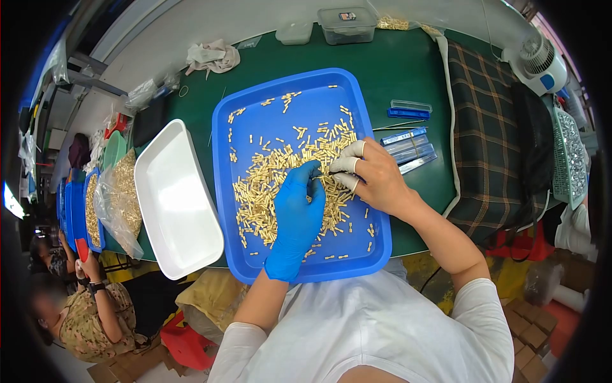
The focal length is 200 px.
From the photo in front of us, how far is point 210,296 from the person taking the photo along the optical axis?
0.666m

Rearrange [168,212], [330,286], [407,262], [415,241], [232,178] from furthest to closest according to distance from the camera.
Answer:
[407,262] → [168,212] → [232,178] → [415,241] → [330,286]

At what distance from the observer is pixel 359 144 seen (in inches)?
9.59

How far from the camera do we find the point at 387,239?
0.982 ft

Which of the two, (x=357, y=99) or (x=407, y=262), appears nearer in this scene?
(x=357, y=99)

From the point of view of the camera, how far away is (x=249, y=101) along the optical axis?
0.369 metres

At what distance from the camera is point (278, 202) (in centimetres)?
24.8

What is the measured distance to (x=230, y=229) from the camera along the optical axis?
13.91 inches

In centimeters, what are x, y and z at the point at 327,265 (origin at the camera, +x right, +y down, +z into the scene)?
(4.1, 12.2, 34.4)

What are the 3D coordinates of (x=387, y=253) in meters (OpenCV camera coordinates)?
(0.137, 0.092, 0.298)

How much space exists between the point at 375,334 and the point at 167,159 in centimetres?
63.4

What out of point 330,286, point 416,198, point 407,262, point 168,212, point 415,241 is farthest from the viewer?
point 407,262

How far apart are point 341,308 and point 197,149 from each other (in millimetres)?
434

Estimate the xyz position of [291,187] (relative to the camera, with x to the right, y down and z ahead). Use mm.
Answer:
(-17, -14, 241)

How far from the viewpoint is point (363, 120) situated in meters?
0.309

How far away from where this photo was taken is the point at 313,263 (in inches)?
13.77

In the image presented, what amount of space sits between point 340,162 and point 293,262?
148 mm

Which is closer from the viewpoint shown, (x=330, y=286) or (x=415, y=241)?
(x=330, y=286)

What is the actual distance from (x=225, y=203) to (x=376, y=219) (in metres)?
0.283

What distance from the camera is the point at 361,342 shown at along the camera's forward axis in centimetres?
18.1

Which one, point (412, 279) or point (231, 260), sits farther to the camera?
point (412, 279)

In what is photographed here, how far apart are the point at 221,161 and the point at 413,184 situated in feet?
1.224

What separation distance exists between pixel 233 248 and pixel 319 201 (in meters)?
0.203
